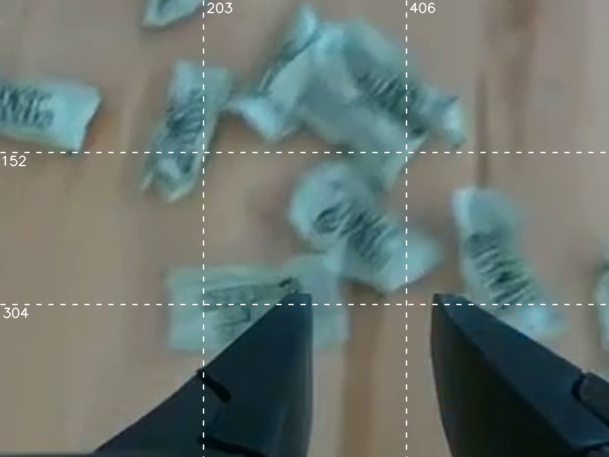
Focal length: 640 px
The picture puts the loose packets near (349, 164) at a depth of twenty-three centimetres.
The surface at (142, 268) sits twenty-two centimetres from the camera.
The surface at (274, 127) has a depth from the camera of twenty-two centimetres.
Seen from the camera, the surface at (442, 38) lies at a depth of twenty-four centimetres.
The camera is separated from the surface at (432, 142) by twenty-three centimetres.
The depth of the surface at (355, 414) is twenty-one centimetres.
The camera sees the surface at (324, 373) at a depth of twenty-one centimetres.
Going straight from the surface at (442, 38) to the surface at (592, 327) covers twelve centimetres.
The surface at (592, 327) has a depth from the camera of twenty-one centimetres.
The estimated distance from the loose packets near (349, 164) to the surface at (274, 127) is three centimetres.
